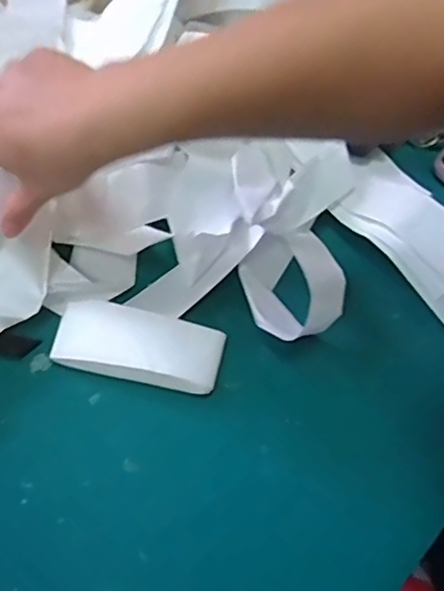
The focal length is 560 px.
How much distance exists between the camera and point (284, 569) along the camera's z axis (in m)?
0.367

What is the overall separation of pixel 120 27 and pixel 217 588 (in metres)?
0.426

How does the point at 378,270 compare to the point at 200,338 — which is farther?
the point at 378,270

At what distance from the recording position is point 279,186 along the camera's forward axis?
44.7 centimetres

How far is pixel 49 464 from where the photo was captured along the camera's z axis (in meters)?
0.355

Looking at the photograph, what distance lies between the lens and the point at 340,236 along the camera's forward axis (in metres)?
0.471

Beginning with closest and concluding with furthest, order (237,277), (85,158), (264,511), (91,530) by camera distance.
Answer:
(85,158) < (91,530) < (264,511) < (237,277)

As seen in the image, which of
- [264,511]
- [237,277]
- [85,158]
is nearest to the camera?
[85,158]

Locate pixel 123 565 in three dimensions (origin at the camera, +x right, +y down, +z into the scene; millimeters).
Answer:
(-63, 176, 341)

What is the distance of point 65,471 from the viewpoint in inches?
13.97

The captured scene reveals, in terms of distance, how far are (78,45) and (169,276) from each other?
20.2cm

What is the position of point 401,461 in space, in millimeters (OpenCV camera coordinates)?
(122, 116, 398)

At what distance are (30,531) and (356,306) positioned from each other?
290 millimetres

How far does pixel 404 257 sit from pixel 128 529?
286mm

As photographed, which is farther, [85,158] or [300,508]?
[300,508]

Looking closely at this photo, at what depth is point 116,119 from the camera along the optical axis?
298 millimetres

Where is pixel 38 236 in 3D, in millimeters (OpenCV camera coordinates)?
(-137, -44, 404)

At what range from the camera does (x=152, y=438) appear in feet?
1.246

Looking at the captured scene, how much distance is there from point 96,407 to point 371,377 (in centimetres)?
20.4

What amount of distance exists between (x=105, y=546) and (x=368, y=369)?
0.229 metres

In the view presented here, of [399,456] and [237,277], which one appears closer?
[399,456]

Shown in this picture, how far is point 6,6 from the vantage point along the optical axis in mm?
445

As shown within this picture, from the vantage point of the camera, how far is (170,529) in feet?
1.184
